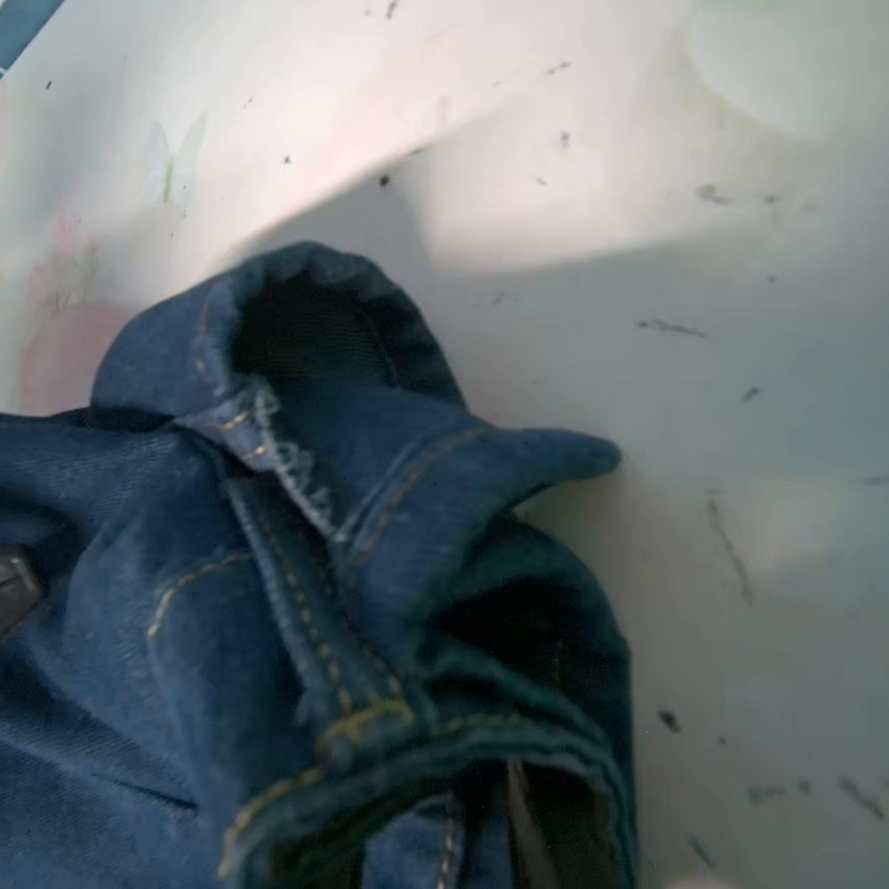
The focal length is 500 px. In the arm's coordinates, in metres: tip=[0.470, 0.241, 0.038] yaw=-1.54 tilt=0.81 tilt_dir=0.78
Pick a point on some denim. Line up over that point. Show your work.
Denim: pixel (114, 757)
Spot straight below the gripper: (477, 710)
Offset right in the picture ≈ -0.096 m
Offset up in the picture ≈ -0.021 m
Picture right, in the arm's axes = (cos(yaw), sin(yaw)) = (cos(-1.54), sin(-1.54)) = (0.031, -1.000)
Picture up, in the arm's axes = (-sin(yaw), cos(yaw)) = (1.000, 0.031)
Move = offset right * picture right + offset up * picture up = -0.096 * (0.031, -1.000) + (-0.021) * (1.000, 0.031) = (-0.024, 0.095) m
Target = tip + move = (0.470, 0.241) + (-0.024, 0.095) = (0.446, 0.336) m
Length of the move = sqrt((-0.024)^2 + 0.095^2) = 0.098 m
Lined up to begin with (within 0.02 m)? 0.098 >= 0.02, so no
